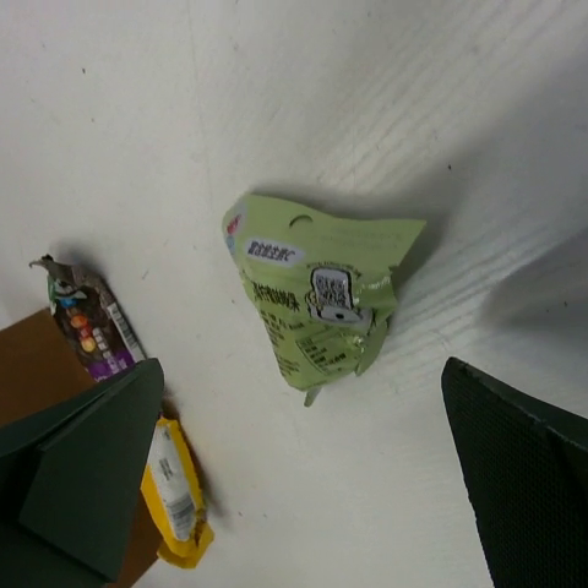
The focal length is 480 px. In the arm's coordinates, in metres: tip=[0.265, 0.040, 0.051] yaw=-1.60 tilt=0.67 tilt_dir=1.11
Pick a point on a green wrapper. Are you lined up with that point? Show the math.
Green wrapper: at (314, 268)
Spot straight below the gripper: (320, 340)
Error right in the image ~ -0.001 m
Error up in the image ~ 0.028 m
Image right, in the arm's axes = (cos(yaw), sin(yaw)) = (cos(-1.60), sin(-1.60)) = (-0.029, -1.000)
Image up, in the arm's axes = (-sin(yaw), cos(yaw)) = (1.000, -0.029)
Move = error right * image right + error up * image up = -0.001 * (-0.029, -1.000) + 0.028 * (1.000, -0.029) = (0.028, 0.000) m
Target = tip + move = (0.265, 0.040) + (0.028, 0.000) = (0.293, 0.040) m
Length of the move = sqrt(0.028**2 + 0.000**2) = 0.028 m
Lined up (within 0.02 m)? 0.028 >= 0.02, so no
